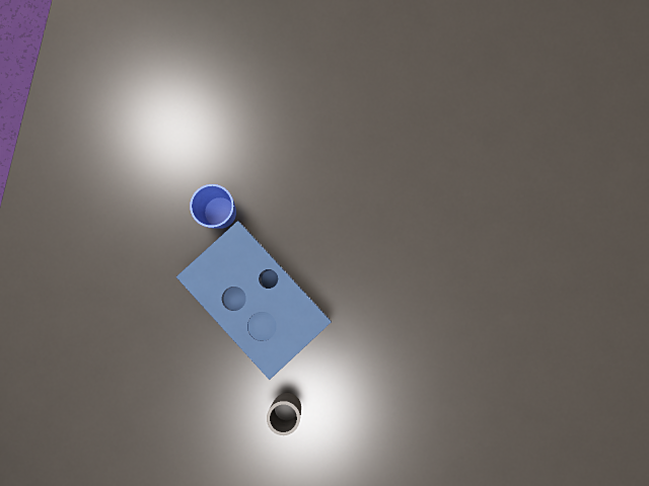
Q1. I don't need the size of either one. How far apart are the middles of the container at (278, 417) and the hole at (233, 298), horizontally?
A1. 176 mm

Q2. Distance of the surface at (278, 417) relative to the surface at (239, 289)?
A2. 200 mm

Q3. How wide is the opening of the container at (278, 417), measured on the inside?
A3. 37 mm

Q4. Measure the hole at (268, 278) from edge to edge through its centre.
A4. 27 mm

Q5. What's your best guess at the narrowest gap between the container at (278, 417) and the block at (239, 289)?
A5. 31 mm

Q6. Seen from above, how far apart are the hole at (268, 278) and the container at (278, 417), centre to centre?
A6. 191 mm

